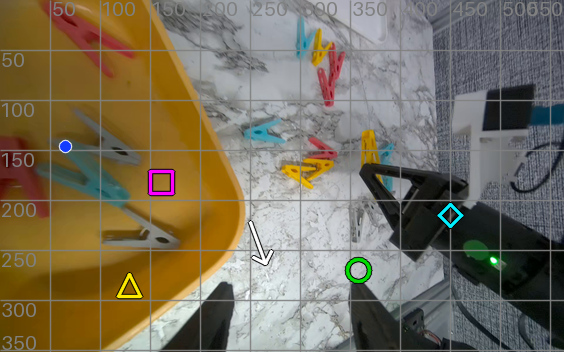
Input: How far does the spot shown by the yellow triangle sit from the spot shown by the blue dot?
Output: 11.3 cm
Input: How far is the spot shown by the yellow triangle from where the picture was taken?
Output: 16.5 cm
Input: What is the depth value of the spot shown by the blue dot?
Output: 14.5 cm
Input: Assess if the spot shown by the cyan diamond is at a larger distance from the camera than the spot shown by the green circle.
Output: nope
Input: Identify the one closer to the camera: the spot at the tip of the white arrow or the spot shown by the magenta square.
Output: the spot shown by the magenta square
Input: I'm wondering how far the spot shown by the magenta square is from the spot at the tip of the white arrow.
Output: 14.6 cm
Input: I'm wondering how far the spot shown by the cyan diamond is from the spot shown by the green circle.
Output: 22.5 cm
